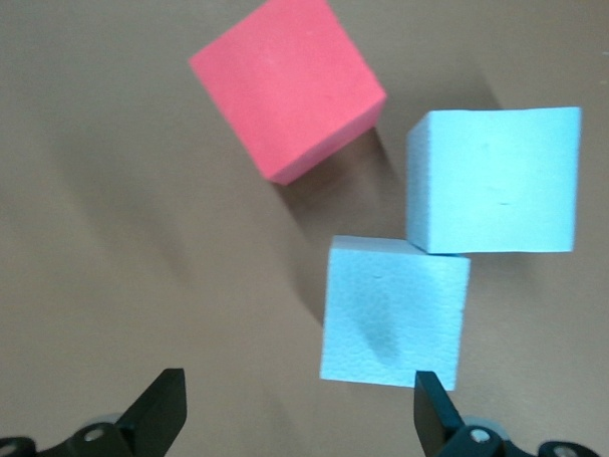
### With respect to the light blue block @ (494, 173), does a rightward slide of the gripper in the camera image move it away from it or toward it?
toward it

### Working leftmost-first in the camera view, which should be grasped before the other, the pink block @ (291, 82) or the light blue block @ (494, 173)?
the pink block

